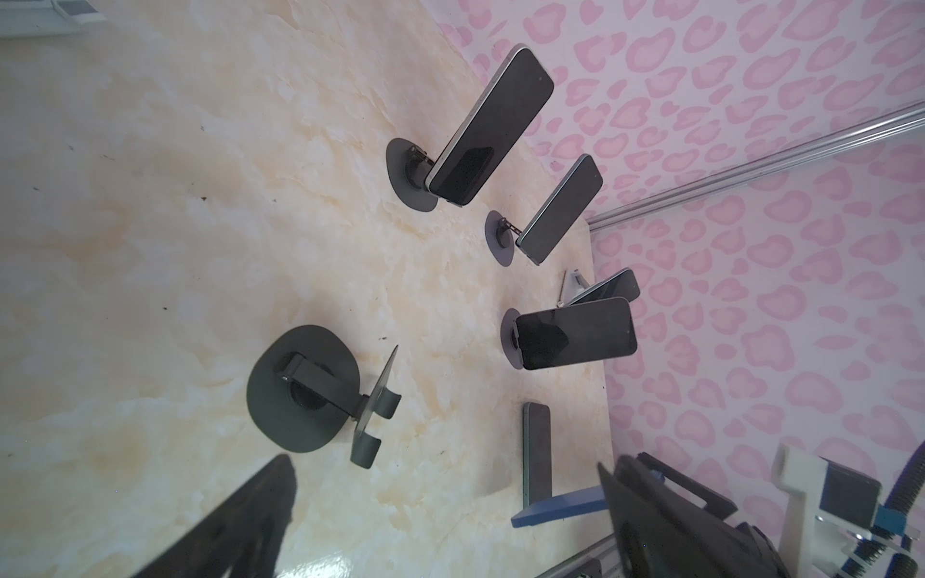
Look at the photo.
Splitting the photo into two halves along a vertical line through the gripper, is the phone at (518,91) missing from the left or right part?
A) left
B) right
A
If the arm jogs its gripper a bit to the left in the camera image, does that move it toward or away from the phone?
A) away from
B) toward
A
